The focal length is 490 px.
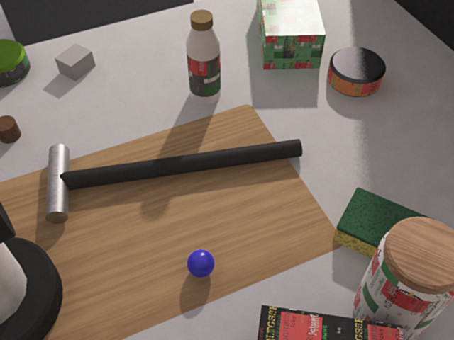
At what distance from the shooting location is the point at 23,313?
503mm

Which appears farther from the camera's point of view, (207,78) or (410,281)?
(207,78)

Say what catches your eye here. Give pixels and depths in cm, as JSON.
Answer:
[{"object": "block", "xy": [75, 61], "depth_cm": 75.8}, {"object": "jar", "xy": [408, 276], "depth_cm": 41.4}]

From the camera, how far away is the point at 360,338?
1.462 ft

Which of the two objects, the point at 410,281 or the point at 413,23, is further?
the point at 413,23

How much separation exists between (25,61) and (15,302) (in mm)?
422

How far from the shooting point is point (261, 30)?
31.56 inches

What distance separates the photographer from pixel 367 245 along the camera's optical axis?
0.563 meters

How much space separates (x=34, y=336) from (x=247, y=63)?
1.677ft

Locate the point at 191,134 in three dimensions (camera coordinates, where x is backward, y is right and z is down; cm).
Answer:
(-70.3, -5.0, -5.0)

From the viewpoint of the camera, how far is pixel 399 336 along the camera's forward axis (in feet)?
1.466

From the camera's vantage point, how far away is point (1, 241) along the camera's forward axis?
40.5 centimetres

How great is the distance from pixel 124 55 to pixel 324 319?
1.811 feet

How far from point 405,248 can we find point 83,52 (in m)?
0.574

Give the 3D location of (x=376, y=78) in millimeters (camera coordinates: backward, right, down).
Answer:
(-726, 221, -136)

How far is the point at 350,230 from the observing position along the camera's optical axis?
0.566 metres

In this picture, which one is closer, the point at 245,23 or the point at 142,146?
the point at 142,146

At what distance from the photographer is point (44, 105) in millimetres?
741
